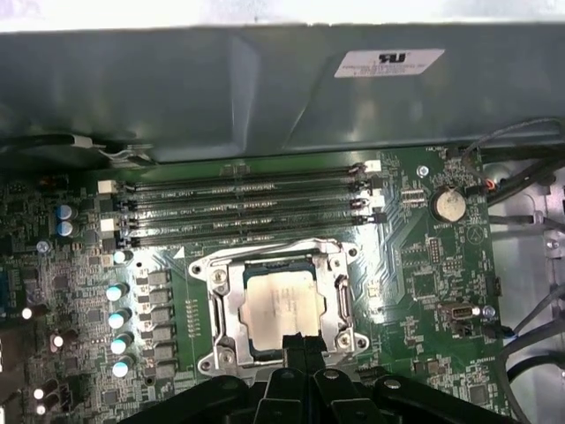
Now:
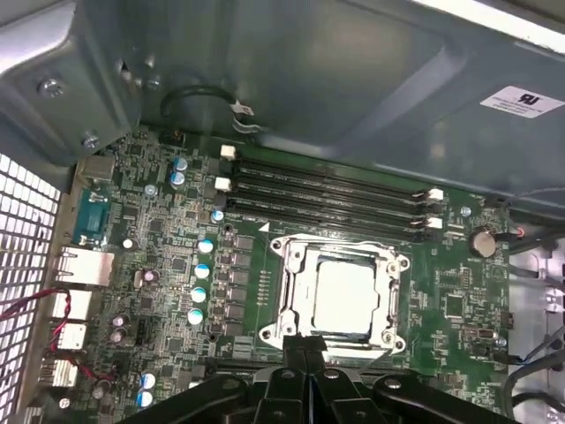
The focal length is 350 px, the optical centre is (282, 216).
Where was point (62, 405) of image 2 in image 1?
out of view
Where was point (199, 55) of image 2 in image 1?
out of view
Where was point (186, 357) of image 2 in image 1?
[127, 406]
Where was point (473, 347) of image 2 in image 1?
[455, 325]
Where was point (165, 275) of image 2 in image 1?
[83, 330]
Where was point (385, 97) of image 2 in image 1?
[221, 96]
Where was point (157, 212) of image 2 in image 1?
[58, 267]
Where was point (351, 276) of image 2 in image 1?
[286, 284]
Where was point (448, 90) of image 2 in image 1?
[279, 75]
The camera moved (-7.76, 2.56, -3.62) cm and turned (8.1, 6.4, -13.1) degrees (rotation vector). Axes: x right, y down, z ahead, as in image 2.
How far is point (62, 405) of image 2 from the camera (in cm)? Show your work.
In image 1: out of view, so can't triangulate
Depth by eye ~ 17.6 cm
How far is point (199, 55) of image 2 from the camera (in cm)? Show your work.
In image 1: out of view, so can't triangulate
Depth by eye ~ 15.0 cm
